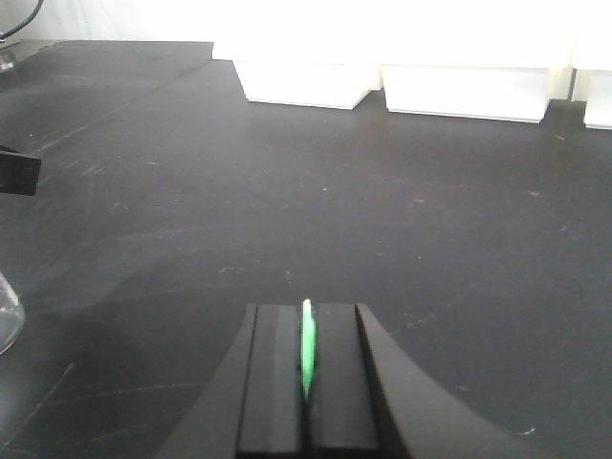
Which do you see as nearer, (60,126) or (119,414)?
(119,414)

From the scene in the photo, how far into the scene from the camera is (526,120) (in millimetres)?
379

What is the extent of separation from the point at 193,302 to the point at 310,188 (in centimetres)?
12.9

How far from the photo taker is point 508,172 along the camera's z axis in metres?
0.33

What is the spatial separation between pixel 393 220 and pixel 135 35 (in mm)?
737

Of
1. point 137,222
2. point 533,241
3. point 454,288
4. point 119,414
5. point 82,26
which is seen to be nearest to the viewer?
point 119,414

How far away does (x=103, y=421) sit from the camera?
0.713 ft

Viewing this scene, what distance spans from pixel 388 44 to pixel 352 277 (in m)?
0.22

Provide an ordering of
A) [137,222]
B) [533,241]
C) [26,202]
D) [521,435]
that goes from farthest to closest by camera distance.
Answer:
[26,202] > [137,222] > [533,241] > [521,435]

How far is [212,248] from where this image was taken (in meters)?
0.31

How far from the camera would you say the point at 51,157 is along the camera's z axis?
0.48 metres

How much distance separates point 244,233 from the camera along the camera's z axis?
1.057ft

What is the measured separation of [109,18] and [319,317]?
0.93 metres

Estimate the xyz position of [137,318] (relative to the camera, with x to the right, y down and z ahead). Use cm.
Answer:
(-9.5, 5.9, 26.9)

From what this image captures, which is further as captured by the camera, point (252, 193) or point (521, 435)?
point (252, 193)

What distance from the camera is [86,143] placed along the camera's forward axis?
0.50 meters

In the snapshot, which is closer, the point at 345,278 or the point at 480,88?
the point at 345,278

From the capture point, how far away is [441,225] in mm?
298

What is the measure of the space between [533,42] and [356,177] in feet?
0.51

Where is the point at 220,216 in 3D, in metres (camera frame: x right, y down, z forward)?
(-0.061, 0.001, 0.344)

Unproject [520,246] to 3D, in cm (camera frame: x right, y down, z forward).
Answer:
(12.3, 1.8, 27.2)

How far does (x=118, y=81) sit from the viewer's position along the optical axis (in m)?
0.67

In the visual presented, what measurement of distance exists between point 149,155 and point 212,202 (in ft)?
0.41
